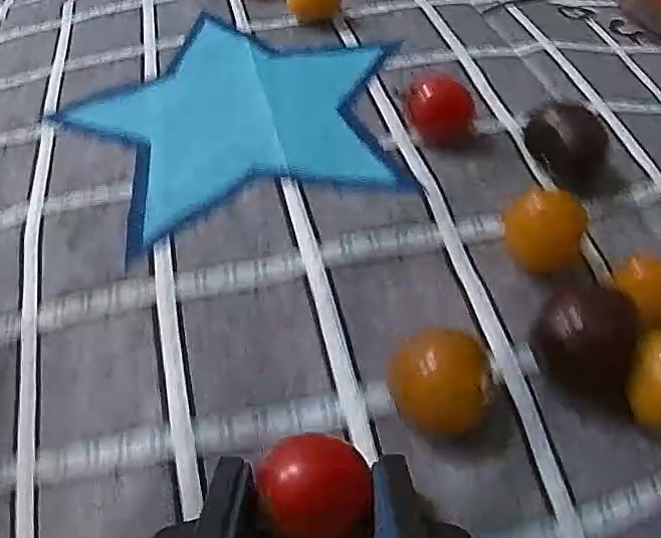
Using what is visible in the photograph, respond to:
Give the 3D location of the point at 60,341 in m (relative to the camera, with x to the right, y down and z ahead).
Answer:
(-0.069, 0.018, 0.147)

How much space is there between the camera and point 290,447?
0.115m

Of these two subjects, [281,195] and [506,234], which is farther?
[281,195]

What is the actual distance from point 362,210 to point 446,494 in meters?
0.083

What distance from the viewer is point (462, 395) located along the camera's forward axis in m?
0.124

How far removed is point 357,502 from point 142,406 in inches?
2.21

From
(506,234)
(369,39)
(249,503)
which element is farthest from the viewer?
(369,39)

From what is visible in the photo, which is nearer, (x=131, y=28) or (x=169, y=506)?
(x=169, y=506)

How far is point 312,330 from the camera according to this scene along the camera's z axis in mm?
150

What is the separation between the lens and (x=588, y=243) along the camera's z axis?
0.168 metres

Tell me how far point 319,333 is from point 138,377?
45 millimetres

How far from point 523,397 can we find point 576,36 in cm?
17.9

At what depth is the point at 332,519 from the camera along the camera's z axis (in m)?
0.109

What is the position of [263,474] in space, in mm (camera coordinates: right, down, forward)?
(-13, 39, 115)

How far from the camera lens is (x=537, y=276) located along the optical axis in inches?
6.32

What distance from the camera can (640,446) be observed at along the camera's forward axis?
0.130m

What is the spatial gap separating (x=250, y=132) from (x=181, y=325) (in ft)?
0.248

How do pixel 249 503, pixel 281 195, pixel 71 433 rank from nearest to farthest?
pixel 249 503 → pixel 71 433 → pixel 281 195

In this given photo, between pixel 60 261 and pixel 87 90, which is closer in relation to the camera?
pixel 60 261

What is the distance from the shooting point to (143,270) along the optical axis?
0.161 metres

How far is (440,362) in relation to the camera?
12.5 cm

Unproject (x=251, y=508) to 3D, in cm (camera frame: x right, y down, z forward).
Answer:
(-1.5, 4.4, 10.9)

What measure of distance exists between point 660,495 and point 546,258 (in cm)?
6.5
